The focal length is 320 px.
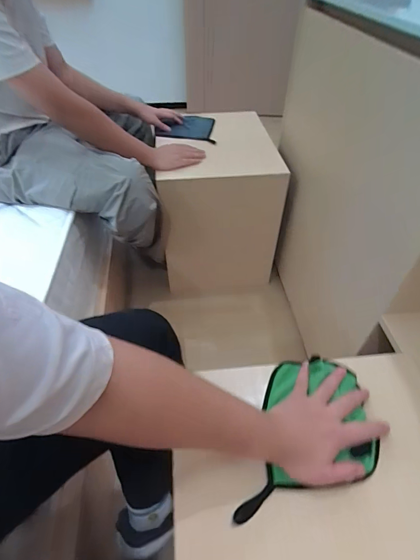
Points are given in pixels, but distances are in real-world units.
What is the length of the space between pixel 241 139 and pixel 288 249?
0.414m

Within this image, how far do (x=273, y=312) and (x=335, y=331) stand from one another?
0.812 ft

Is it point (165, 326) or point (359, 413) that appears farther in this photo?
point (165, 326)

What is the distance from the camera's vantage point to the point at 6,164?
825 mm

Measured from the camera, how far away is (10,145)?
0.817 metres

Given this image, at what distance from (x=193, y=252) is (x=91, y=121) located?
523mm

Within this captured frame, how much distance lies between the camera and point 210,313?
1284mm

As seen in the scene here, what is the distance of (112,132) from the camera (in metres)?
0.838

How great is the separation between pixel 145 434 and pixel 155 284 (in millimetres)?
926

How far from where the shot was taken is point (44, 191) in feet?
2.723

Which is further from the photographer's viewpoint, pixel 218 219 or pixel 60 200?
pixel 218 219

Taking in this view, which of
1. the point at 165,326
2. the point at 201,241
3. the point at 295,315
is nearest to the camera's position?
the point at 165,326

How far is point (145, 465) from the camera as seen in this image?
0.686m

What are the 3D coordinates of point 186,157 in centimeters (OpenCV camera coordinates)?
(-7.0, -36.5, 96.4)

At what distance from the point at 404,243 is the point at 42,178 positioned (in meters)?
1.113

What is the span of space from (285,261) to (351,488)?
85.9 centimetres

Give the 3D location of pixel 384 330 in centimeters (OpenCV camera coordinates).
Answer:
(31.9, 9.2, 59.4)

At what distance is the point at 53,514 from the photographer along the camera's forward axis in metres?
0.597

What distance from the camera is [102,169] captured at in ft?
2.603

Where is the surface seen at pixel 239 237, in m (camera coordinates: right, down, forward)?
(0.104, -0.151, 1.144)

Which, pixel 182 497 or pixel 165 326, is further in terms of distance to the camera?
pixel 165 326

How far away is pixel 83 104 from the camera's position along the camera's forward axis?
774 millimetres

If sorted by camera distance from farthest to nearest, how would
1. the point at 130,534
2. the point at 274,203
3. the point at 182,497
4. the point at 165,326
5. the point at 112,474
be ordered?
1. the point at 274,203
2. the point at 112,474
3. the point at 130,534
4. the point at 165,326
5. the point at 182,497
